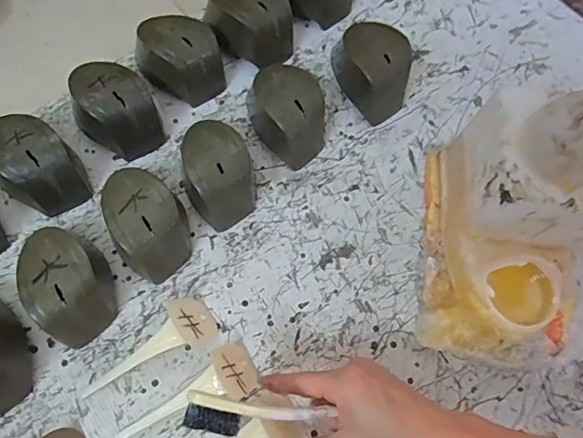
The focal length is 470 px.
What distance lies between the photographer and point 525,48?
61.0 cm

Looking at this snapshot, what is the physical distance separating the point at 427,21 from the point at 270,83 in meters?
0.247

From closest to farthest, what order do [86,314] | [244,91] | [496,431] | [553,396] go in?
[496,431]
[86,314]
[553,396]
[244,91]

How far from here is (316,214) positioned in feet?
1.630

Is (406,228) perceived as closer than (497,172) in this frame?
No

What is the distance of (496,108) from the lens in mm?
431

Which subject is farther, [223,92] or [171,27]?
[223,92]

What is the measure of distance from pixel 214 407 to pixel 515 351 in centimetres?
29.8

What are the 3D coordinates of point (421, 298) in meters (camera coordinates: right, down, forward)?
(0.128, 0.080, 0.472)

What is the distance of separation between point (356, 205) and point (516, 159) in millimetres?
159

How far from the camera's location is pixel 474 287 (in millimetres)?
437

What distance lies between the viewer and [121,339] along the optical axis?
42.6 cm

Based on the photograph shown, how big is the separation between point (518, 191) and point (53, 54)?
51.3 cm

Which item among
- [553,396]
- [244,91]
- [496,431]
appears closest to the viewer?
[496,431]

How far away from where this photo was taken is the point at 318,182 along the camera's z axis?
51.2 centimetres

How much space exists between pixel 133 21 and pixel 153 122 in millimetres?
178

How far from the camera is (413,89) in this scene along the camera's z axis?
56.9 centimetres

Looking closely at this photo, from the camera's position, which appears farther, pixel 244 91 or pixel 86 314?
pixel 244 91

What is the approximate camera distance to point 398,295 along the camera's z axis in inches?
18.65

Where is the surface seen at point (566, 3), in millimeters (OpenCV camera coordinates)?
(342, -268, 636)

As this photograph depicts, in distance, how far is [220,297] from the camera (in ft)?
1.486

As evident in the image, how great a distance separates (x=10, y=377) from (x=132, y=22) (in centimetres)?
42.8

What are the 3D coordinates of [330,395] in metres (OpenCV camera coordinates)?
(0.029, 0.133, 0.348)
